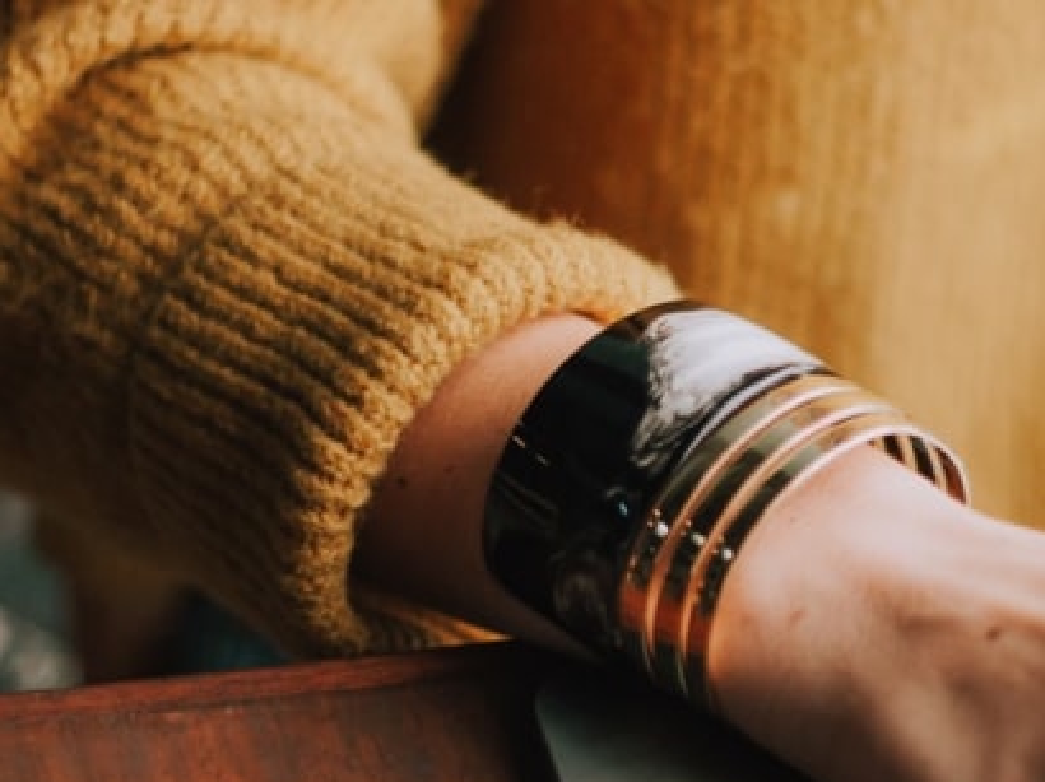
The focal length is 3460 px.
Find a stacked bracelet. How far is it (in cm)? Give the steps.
Pixel: (671, 477)
Opposite edges: (508, 589), (824, 370)
Span in pixels = √((824 − 508)² + (589 − 370)²) = 384 px
Physical span ≈ 6.8 cm
Depth = focal length × physical span ÷ span in pixels = 3460 × 6.8 ÷ 384 = 61.3 cm
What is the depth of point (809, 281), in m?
0.812
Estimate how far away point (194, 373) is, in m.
0.649
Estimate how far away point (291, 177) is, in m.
0.656
